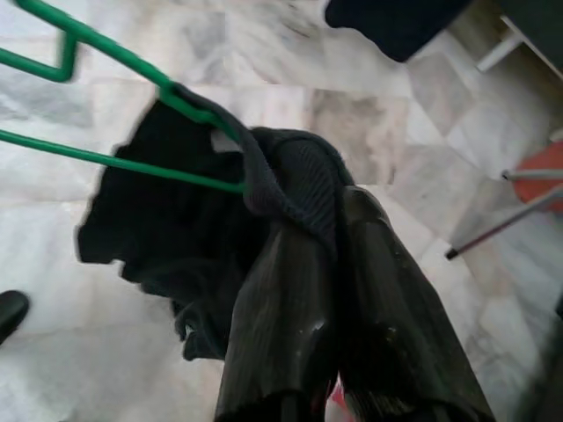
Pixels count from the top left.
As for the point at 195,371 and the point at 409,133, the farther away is the point at 409,133.
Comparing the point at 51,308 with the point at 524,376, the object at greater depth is the point at 524,376.
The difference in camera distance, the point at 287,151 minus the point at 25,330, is -551 mm.
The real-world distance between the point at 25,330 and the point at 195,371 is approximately 323 mm.
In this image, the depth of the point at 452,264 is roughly 971 mm.
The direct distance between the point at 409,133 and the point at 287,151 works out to 1058 mm.
